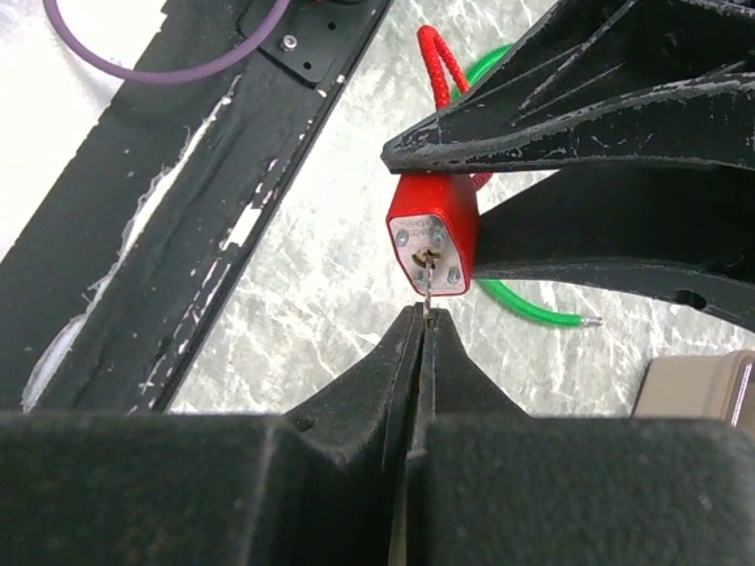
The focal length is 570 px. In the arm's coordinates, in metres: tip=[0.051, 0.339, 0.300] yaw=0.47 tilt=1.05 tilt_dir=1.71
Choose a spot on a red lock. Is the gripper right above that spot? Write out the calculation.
Red lock: at (434, 207)
Spot straight below the gripper: (234, 309)
Gap right in the picture ≈ 0.000 m
Gap up in the picture ≈ 0.029 m
Picture right, in the arm's axes = (cos(yaw), sin(yaw)) = (cos(0.47), sin(0.47)) = (0.892, 0.453)
Picture up, in the arm's axes = (-sin(yaw), cos(yaw)) = (-0.453, 0.892)
Move = gap right × picture right + gap up × picture up = 0.000 × (0.892, 0.453) + 0.029 × (-0.453, 0.892) = (-0.013, 0.026) m
New position = tip + move = (0.051, 0.339) + (-0.013, 0.026) = (0.038, 0.365) m
Distance to move = √((-0.013)² + 0.026²) = 0.029 m
Lined up (within 0.02 m)? 0.029 ≥ 0.02, so no
